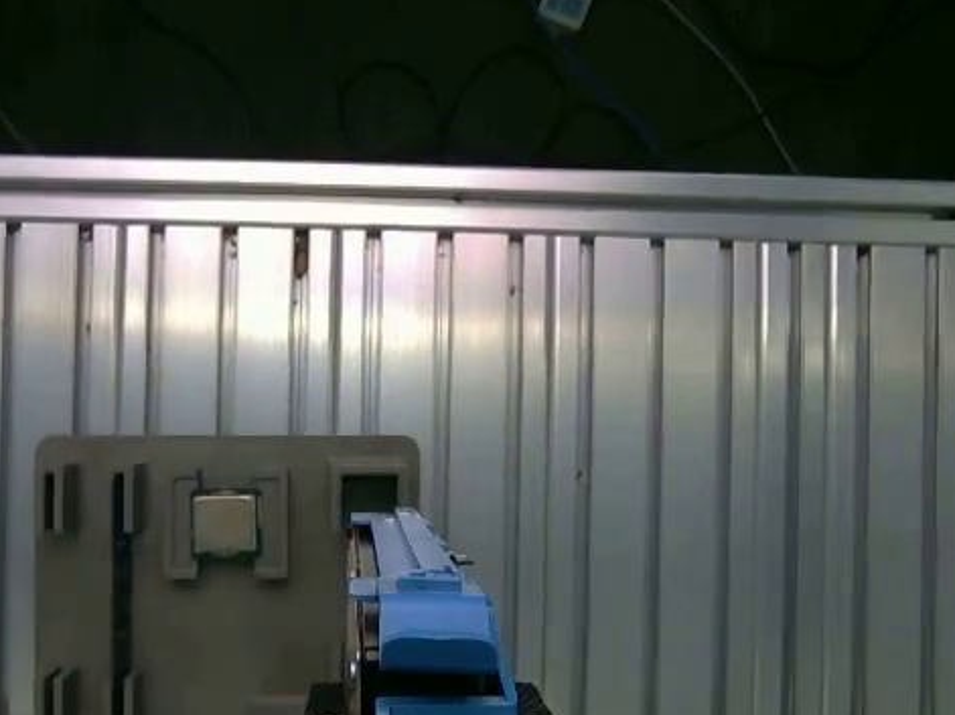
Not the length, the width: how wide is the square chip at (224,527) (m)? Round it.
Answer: 0.03
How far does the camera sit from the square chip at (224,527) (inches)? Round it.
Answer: 17
